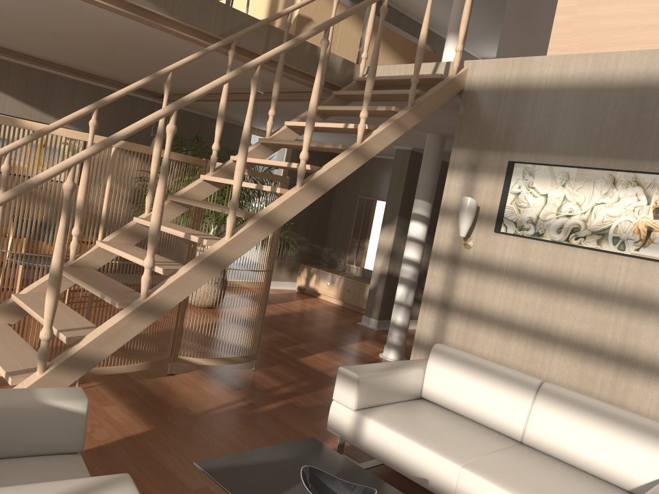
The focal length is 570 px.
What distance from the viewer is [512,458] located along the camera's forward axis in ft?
9.40

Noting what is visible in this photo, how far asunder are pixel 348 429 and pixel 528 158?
2088 mm

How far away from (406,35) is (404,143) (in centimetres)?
125

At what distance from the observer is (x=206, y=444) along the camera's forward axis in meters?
3.29

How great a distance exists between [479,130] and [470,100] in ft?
0.82

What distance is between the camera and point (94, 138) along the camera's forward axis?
11.5 ft

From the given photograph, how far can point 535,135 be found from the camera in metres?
3.75

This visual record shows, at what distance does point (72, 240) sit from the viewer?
3.38 m

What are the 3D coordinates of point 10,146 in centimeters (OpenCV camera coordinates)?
(-171, -54, 306)

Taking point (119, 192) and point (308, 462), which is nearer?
point (308, 462)

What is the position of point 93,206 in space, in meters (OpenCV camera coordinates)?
(-2.89, -0.50, 7.01)

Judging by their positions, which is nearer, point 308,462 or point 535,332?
point 308,462

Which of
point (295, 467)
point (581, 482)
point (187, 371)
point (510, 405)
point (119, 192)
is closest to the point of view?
point (295, 467)

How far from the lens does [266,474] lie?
244 cm

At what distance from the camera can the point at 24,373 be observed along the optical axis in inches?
99.5

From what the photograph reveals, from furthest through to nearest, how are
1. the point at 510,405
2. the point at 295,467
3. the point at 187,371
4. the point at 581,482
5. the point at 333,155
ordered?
the point at 333,155
the point at 187,371
the point at 510,405
the point at 581,482
the point at 295,467

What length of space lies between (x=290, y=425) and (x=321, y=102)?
2452mm

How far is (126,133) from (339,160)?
52.0 inches

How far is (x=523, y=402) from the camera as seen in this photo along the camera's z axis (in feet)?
10.4

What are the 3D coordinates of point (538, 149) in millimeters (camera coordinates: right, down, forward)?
(1362, -633, 3729)

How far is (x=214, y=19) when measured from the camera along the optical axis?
12.7ft

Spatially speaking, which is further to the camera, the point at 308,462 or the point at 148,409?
the point at 148,409

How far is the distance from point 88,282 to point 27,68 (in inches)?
171
